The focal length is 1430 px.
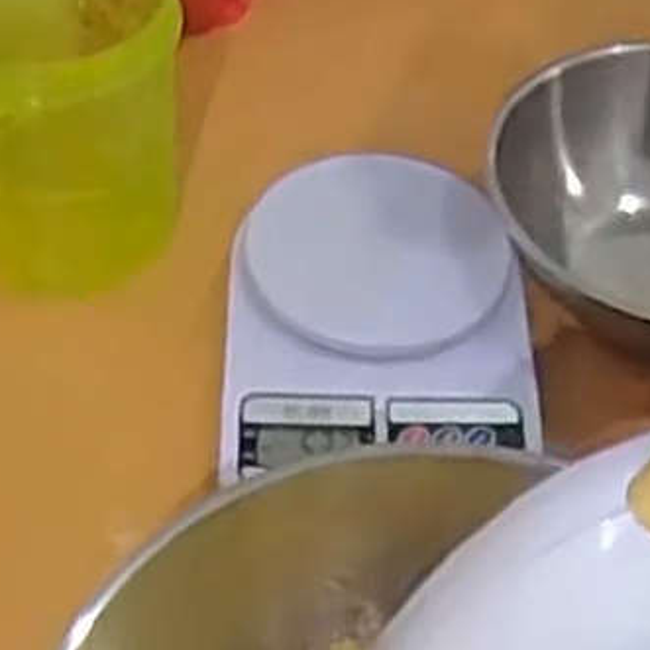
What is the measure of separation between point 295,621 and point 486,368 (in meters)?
0.16

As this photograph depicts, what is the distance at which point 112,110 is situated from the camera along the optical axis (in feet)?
2.07

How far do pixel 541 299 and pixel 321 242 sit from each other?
0.11 meters

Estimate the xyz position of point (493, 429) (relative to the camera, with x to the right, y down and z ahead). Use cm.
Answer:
(7.3, 4.5, 62.8)

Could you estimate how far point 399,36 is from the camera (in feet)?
3.05

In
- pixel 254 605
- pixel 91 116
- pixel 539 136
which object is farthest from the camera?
pixel 539 136

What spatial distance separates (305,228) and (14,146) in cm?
14.2

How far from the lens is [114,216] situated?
2.215ft

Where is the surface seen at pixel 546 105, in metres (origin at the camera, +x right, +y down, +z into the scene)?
(0.107, -0.106, 0.696)

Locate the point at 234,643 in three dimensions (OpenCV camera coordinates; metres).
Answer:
(-0.034, 0.118, 0.538)

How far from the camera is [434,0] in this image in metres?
0.92

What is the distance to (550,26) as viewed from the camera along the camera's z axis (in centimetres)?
90.7

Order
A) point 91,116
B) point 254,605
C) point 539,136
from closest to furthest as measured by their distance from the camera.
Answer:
point 254,605, point 91,116, point 539,136

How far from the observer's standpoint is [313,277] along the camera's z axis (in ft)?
2.17

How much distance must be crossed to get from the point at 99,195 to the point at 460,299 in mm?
175

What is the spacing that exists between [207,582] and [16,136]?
0.22 meters

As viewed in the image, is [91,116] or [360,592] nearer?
[360,592]

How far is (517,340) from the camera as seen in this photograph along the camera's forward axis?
658 mm

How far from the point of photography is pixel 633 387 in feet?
2.13

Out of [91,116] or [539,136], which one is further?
[539,136]

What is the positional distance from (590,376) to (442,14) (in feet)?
1.08

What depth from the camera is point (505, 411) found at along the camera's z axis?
63.4cm
